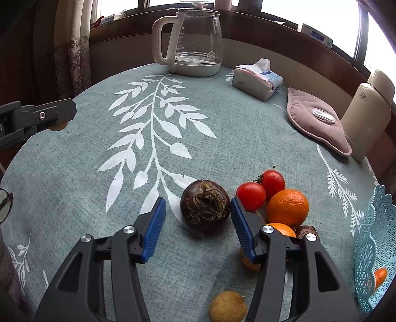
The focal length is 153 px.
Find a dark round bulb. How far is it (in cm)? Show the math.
Pixel: (204, 206)
Edges: (179, 206), (230, 206)
Size in the image = 230 - 179 = 51 px
True size ≈ 3.8 cm
Depth = focal length × true size / size in the image = 153 × 3.8 / 51 = 11.4 cm
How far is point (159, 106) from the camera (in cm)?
22.5
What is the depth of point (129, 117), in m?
0.202
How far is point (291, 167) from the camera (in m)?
0.174
